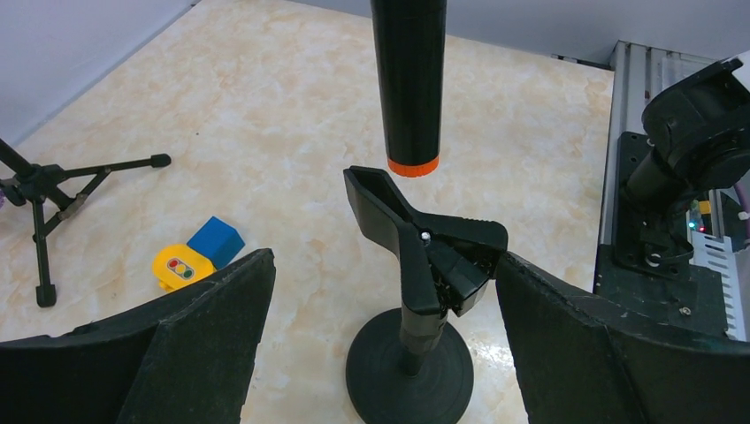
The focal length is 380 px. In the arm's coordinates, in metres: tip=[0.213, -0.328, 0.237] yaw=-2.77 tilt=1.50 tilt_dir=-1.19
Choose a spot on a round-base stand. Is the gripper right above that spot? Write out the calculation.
Round-base stand: at (397, 397)
Where the gripper would land: (389, 382)
Offset right in the picture ≈ 0.007 m
Offset up in the picture ≈ -0.012 m
Picture right, in the arm's axes = (cos(yaw), sin(yaw)) = (cos(-2.77), sin(-2.77)) = (-0.932, -0.363)
Picture up, in the arm's axes = (-sin(yaw), cos(yaw)) = (0.363, -0.932)
Move = offset right * picture right + offset up * picture up = 0.007 * (-0.932, -0.363) + (-0.012) * (0.363, -0.932) = (-0.011, 0.009) m
Goal = tip + move = (0.213, -0.328) + (-0.011, 0.009) = (0.202, -0.319) m
Length of the move = sqrt((-0.011)^2 + 0.009^2) = 0.014 m
Lined up (within 0.02 m)? 0.014 < 0.02, so yes
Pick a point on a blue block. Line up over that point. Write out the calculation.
Blue block: at (217, 242)
Where the gripper would land: (389, 382)
Offset right in the picture ≈ -0.167 m
Offset up in the picture ≈ 0.121 m
Picture right, in the arm's axes = (cos(yaw), sin(yaw)) = (cos(-2.77), sin(-2.77)) = (-0.932, -0.363)
Picture up, in the arm's axes = (-sin(yaw), cos(yaw)) = (0.363, -0.932)
Move = offset right * picture right + offset up * picture up = -0.167 * (-0.932, -0.363) + 0.121 * (0.363, -0.932) = (0.200, -0.052) m
Goal = tip + move = (0.213, -0.328) + (0.200, -0.052) = (0.413, -0.380) m
Length of the move = sqrt(0.200^2 + (-0.052)^2) = 0.207 m
Lined up before the move (within 0.02 m)? 0.207 >= 0.02, so no
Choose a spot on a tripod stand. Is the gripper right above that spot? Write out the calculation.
Tripod stand: at (32, 187)
Where the gripper would land: (389, 382)
Offset right in the picture ≈ -0.344 m
Offset up in the picture ≈ 0.160 m
Picture right, in the arm's axes = (cos(yaw), sin(yaw)) = (cos(-2.77), sin(-2.77)) = (-0.932, -0.363)
Picture up, in the arm's axes = (-sin(yaw), cos(yaw)) = (0.363, -0.932)
Move = offset right * picture right + offset up * picture up = -0.344 * (-0.932, -0.363) + 0.160 * (0.363, -0.932) = (0.379, -0.024) m
Goal = tip + move = (0.213, -0.328) + (0.379, -0.024) = (0.592, -0.352) m
Length of the move = sqrt(0.379^2 + (-0.024)^2) = 0.380 m
Lined up (within 0.02 m)? 0.380 >= 0.02, so no
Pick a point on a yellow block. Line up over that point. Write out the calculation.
Yellow block: at (180, 267)
Where the gripper would land: (389, 382)
Offset right in the picture ≈ -0.194 m
Offset up in the picture ≈ 0.094 m
Picture right, in the arm's axes = (cos(yaw), sin(yaw)) = (cos(-2.77), sin(-2.77)) = (-0.932, -0.363)
Picture up, in the arm's axes = (-sin(yaw), cos(yaw)) = (0.363, -0.932)
Move = offset right * picture right + offset up * picture up = -0.194 * (-0.932, -0.363) + 0.094 * (0.363, -0.932) = (0.215, -0.017) m
Goal = tip + move = (0.213, -0.328) + (0.215, -0.017) = (0.428, -0.345) m
Length of the move = sqrt(0.215^2 + (-0.017)^2) = 0.216 m
Lined up before the move (within 0.02 m)? 0.216 >= 0.02, so no
